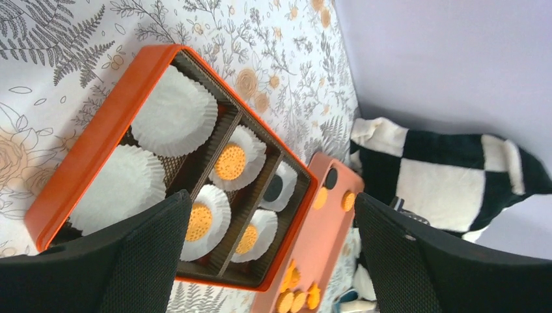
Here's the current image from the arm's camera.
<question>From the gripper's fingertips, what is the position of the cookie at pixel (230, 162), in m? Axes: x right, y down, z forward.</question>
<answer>(-0.059, -0.015, 0.219)</answer>
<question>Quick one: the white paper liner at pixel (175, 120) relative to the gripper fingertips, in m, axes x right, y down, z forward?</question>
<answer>(-0.109, -0.061, 0.154)</answer>
